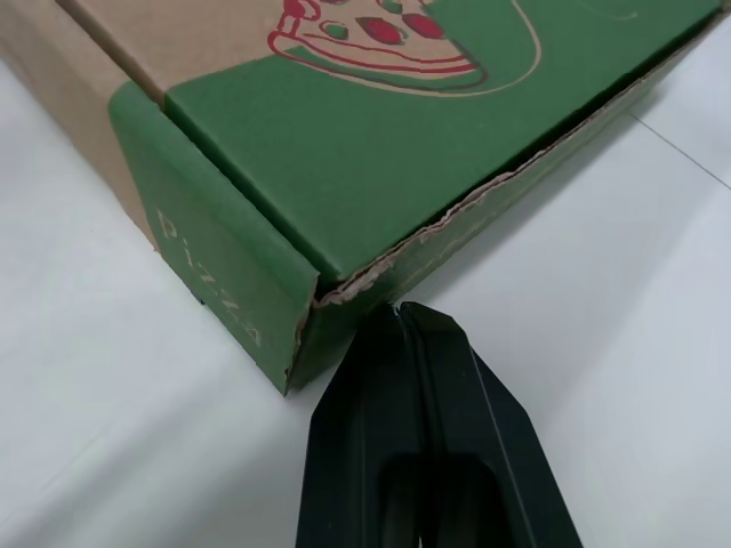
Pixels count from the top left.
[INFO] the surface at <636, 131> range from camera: 177mm.
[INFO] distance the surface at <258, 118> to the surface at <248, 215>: 18mm.
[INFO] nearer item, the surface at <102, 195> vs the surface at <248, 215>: The surface at <248, 215>.
